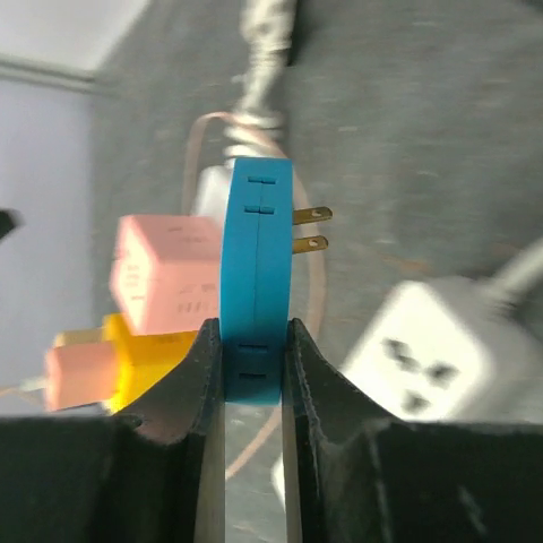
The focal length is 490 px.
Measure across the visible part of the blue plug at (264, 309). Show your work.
True size ~ 6.5 cm
Edges: (252, 402), (285, 159)
Size in pixels = sqrt((285 - 252)**2 + (402 - 159)**2) = 245 px
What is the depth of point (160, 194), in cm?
51.0
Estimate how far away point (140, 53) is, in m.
0.556
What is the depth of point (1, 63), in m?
0.737
